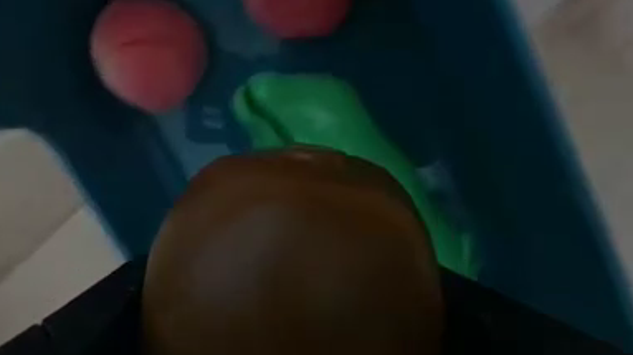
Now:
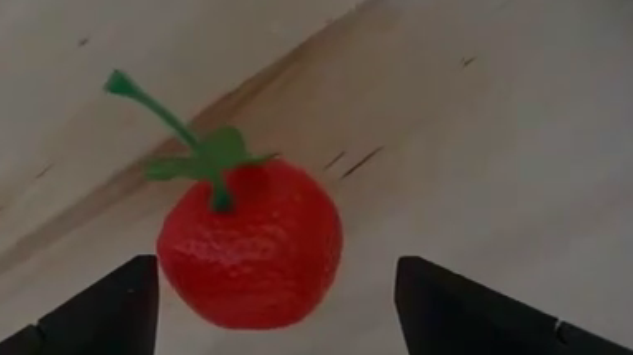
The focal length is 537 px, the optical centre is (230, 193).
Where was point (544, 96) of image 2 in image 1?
out of view
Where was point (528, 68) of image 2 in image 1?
out of view
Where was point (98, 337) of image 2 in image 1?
on the gripper
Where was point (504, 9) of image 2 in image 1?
out of view
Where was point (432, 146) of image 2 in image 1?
out of view
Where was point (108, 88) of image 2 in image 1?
out of view
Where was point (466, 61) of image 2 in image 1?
out of view
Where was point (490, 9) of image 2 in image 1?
out of view
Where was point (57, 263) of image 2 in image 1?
out of view
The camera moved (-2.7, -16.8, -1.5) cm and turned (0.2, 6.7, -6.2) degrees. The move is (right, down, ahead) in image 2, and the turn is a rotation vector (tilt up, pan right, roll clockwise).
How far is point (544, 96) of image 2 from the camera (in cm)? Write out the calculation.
Match in image 1: out of view, so can't triangulate
Depth ≈ 12.1 cm
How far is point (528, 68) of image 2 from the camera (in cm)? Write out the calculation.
Match in image 1: out of view, so can't triangulate
Depth ≈ 11.9 cm
